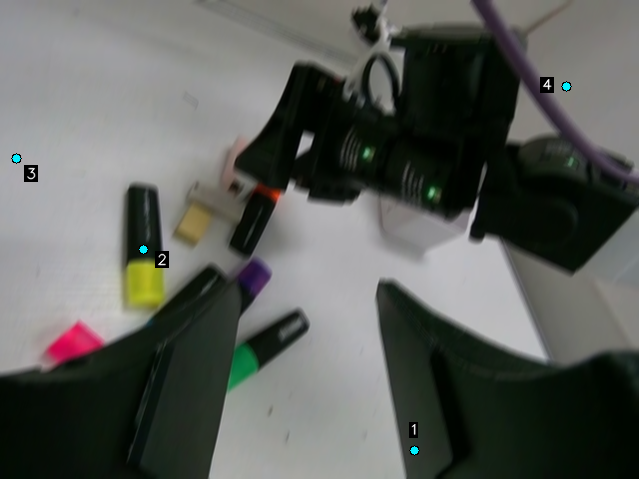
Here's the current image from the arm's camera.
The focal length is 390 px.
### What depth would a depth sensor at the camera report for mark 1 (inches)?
4

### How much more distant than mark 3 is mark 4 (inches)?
17

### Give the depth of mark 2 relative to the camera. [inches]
12

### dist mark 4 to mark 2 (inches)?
31

